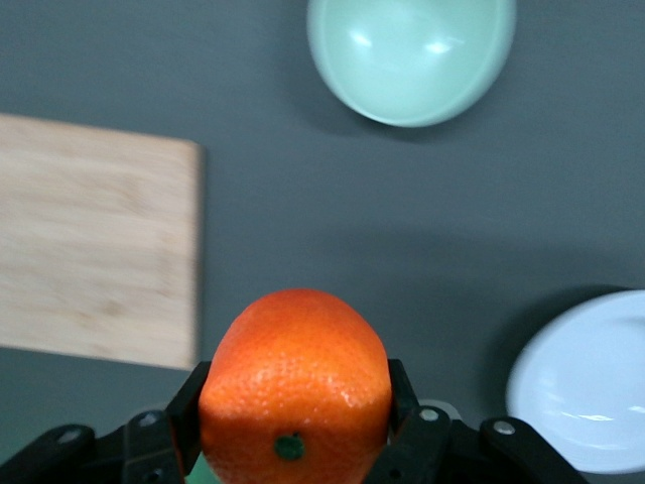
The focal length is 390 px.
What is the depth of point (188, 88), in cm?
33.6
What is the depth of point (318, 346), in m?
0.123
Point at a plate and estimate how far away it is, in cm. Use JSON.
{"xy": [576, 380], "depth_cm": 40.3}
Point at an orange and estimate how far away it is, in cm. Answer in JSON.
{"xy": [296, 395], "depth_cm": 11.4}
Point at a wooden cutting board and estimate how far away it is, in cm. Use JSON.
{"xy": [99, 204], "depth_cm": 35.7}
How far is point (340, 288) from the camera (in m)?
0.392
